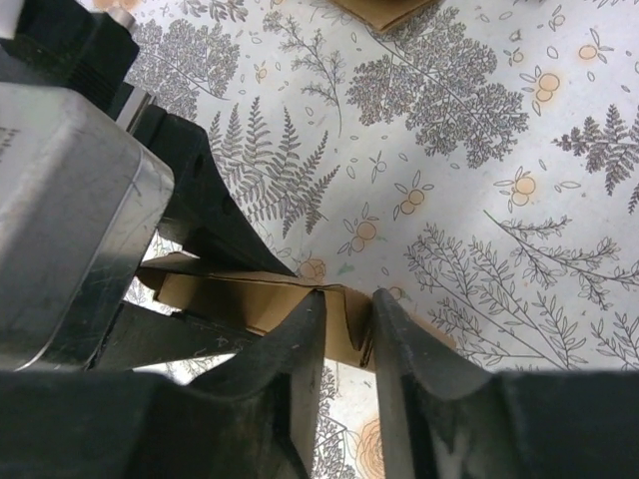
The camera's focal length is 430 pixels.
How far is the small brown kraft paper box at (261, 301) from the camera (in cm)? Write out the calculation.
True size ≈ 2.5 cm
Opposite edges: (252, 331), (271, 273)
Size in the image = √((271 − 252)² + (331 − 273)²) = 61 px
Distance from the camera = focal length × true size ÷ size in the image = 430 × 2.5 ÷ 61 = 17.6 cm
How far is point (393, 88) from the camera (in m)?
0.278
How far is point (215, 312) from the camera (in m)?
0.188
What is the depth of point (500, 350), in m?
0.224
